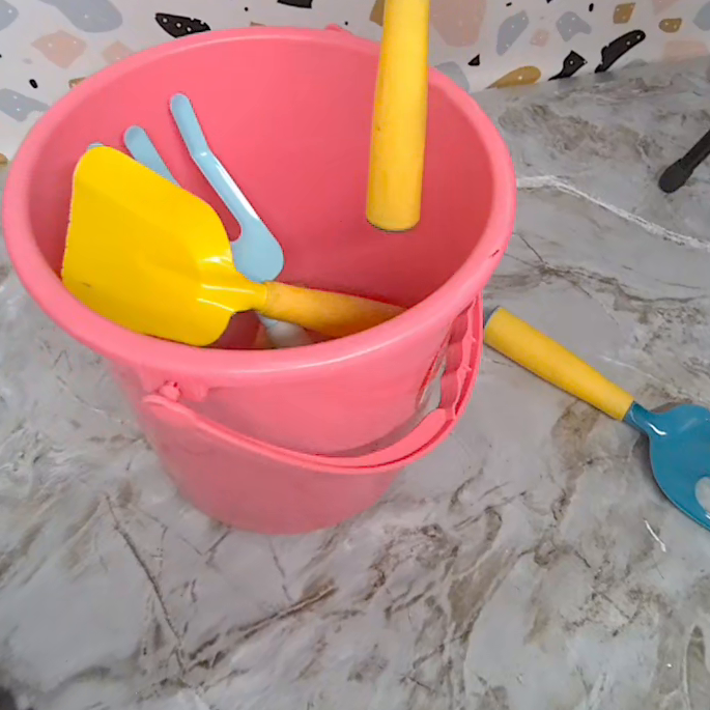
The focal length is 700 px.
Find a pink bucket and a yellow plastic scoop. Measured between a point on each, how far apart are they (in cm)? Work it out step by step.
Pink bucket: at (287, 434), depth ~ 26.8 cm
Yellow plastic scoop: at (149, 271), depth ~ 30.4 cm
Gap across the image ~ 8.9 cm
Depth gap = 30.4 - 26.8 = 3.6 cm
Distance = sqrt(gap across the image**2 + depth gap**2) = sqrt(8.9**2 + 3.6**2) = 9.6 cm
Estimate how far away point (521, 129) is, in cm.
61.4
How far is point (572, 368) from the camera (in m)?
0.432
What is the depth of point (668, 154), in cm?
59.8
